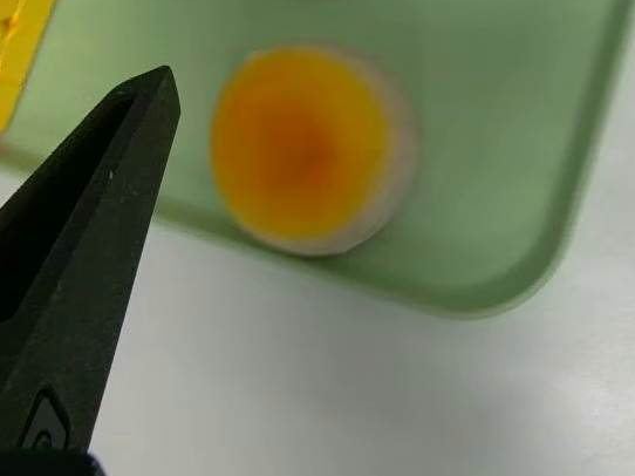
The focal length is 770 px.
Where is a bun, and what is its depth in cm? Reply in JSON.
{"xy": [305, 147], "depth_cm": 21.9}
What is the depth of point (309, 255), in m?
0.252
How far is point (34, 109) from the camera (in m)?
0.262
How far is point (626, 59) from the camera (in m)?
0.246
